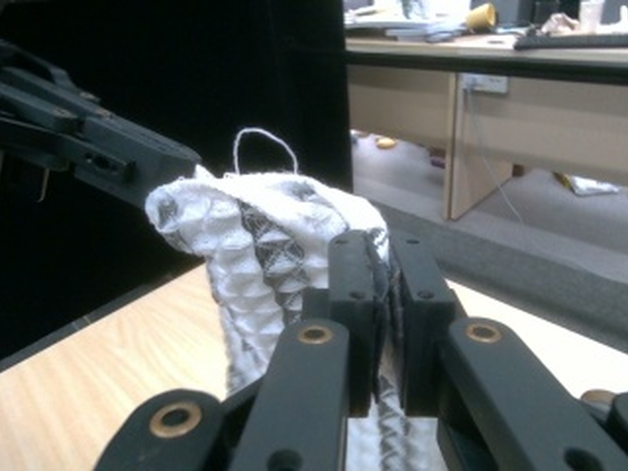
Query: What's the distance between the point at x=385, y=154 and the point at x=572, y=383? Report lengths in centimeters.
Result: Approx. 230.1 cm.
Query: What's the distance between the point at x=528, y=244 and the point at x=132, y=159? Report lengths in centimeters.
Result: Approx. 177.9 cm.
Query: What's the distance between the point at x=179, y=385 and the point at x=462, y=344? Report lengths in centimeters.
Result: Approx. 47.3 cm.
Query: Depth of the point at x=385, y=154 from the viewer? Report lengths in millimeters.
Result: Approx. 2618 mm.
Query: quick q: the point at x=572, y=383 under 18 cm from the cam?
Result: Nope.
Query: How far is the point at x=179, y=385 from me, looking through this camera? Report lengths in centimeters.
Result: Approx. 48.0 cm.
